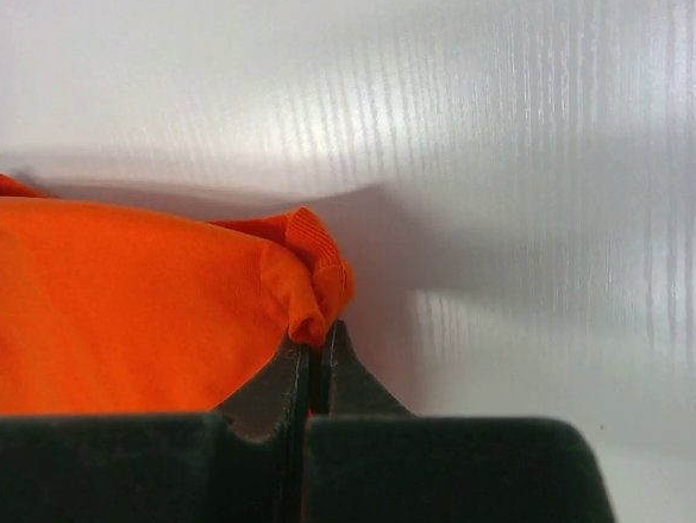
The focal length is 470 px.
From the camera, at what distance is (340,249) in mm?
169

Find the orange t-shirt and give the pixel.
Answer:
(137, 315)

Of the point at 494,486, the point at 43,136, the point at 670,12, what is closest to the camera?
the point at 494,486

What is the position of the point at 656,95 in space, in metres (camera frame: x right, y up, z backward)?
(0.078, 0.042, -0.119)

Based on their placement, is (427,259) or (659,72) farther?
(427,259)

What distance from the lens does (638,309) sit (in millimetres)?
137

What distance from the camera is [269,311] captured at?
16.2 cm

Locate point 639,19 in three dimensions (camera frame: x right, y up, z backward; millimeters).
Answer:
(71, 59, -115)

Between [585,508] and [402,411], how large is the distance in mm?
51

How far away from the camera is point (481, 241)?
0.487ft

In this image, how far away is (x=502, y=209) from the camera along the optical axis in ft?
0.468

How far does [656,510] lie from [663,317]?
7.2 centimetres

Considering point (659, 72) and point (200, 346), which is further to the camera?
point (200, 346)

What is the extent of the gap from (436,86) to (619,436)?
0.417 feet

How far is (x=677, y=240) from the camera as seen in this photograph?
0.127m

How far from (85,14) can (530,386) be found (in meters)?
0.214

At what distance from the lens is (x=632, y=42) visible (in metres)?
0.117

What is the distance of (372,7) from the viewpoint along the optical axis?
137mm
